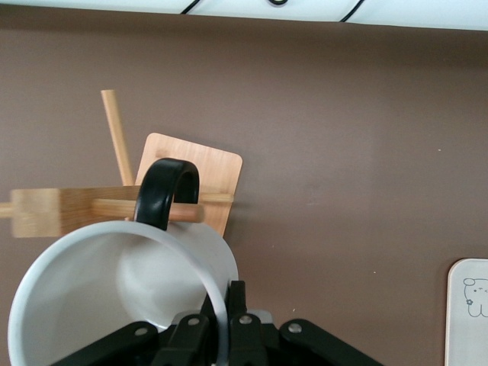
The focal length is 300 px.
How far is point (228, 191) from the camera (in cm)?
47.6
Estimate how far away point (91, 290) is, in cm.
16.2
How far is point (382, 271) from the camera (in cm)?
48.2
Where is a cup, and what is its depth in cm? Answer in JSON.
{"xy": [110, 274], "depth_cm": 17.3}
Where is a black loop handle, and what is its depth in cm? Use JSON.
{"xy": [170, 178], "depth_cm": 13.8}
